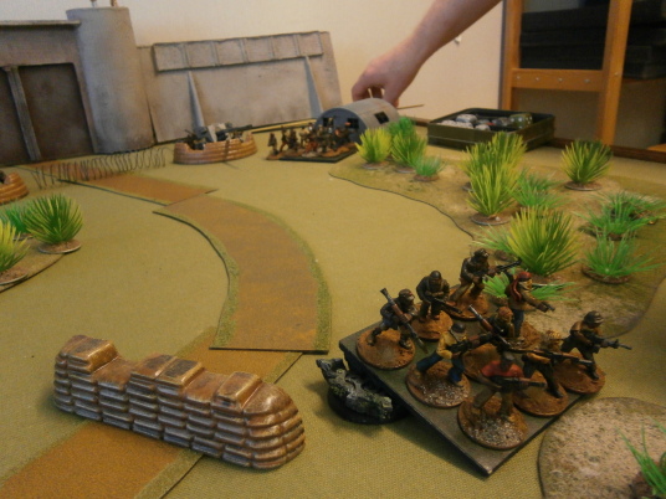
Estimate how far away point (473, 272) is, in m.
0.233
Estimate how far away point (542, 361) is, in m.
0.182
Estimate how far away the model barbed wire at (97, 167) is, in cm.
71.3
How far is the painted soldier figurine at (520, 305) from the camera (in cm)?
21.4
